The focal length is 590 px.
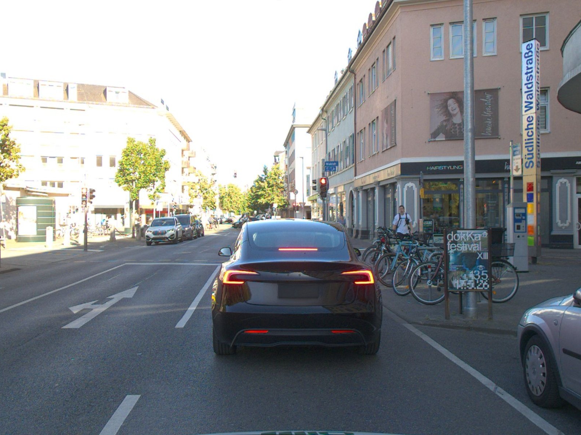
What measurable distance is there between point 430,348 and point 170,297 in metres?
5.73

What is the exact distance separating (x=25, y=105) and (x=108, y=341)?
256ft

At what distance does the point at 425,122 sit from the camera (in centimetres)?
2726

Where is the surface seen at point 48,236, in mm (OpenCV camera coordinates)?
(-15218, 1112, 36521)

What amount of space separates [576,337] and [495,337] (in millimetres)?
3338

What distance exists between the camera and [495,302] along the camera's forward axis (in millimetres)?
10010

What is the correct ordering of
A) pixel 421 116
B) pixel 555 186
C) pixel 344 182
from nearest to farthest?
pixel 555 186
pixel 421 116
pixel 344 182

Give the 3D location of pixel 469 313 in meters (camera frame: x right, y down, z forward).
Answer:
(2.62, 1.33, 8.64)

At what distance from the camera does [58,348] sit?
678cm

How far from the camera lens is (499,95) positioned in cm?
2627

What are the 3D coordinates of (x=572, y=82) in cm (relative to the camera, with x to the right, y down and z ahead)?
(503, -229, 1055)

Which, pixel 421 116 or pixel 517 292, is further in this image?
pixel 421 116

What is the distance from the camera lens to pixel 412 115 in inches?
1080

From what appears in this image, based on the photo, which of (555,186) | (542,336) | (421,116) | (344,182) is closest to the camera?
(542,336)

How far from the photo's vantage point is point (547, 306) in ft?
16.1

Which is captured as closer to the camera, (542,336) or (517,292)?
(542,336)

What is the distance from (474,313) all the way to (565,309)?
409 cm

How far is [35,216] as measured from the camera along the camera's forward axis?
3579cm

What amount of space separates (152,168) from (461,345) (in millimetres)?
39557

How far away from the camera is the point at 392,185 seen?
30381mm

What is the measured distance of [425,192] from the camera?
27520 mm

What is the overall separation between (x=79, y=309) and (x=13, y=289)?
4.57m

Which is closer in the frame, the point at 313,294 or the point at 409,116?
the point at 313,294
